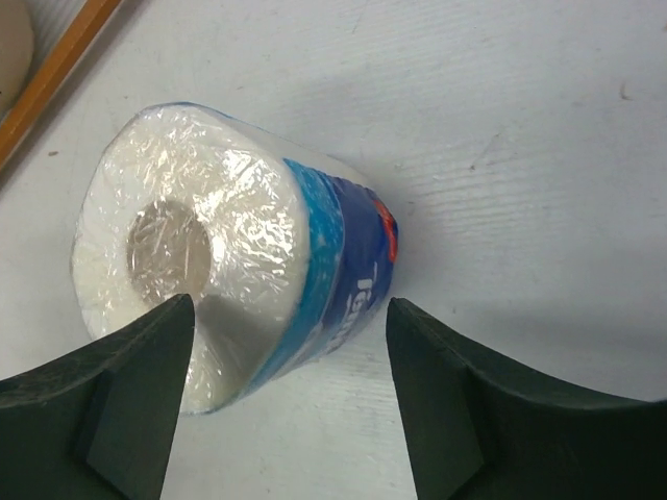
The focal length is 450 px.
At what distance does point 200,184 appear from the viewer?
0.147 m

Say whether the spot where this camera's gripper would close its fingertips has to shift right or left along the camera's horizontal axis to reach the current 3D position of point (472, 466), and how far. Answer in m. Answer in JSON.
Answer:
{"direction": "right", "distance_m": 0.039}

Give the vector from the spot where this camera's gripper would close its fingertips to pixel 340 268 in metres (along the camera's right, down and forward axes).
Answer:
(0.017, -0.012, 0.010)

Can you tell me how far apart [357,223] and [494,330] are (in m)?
0.092

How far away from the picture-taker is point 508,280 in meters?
0.216

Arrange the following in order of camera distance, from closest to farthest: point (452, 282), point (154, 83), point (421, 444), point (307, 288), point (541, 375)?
point (541, 375)
point (421, 444)
point (307, 288)
point (452, 282)
point (154, 83)

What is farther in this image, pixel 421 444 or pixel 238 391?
pixel 238 391

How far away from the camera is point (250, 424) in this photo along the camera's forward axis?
0.897 feet

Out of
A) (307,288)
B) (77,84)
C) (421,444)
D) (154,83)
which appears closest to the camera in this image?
(421,444)

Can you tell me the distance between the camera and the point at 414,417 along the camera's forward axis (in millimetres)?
117

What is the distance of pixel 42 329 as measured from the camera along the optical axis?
356mm

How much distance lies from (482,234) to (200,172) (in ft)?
0.449

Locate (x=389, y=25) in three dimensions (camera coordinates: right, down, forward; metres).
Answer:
(0.029, -0.117, 0.237)

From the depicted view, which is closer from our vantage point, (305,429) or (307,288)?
(307,288)

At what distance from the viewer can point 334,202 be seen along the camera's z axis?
15.9cm

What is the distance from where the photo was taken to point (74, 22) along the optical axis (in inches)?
11.92

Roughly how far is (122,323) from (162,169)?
0.194 ft

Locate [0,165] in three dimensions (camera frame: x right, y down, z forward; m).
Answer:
(-0.273, -0.070, 0.347)

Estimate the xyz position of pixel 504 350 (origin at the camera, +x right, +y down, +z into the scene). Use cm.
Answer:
(7.9, 4.7, 21.6)

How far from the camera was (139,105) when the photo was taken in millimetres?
309

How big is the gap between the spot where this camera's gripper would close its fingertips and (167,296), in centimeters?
4.3

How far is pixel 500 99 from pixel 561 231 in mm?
67

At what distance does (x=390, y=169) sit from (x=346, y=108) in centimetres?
4.2

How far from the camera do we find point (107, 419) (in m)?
0.079

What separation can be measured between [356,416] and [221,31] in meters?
0.245

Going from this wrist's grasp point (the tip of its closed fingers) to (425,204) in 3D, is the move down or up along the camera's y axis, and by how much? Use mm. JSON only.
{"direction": "up", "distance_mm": 41}

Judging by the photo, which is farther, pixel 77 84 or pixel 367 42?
pixel 77 84
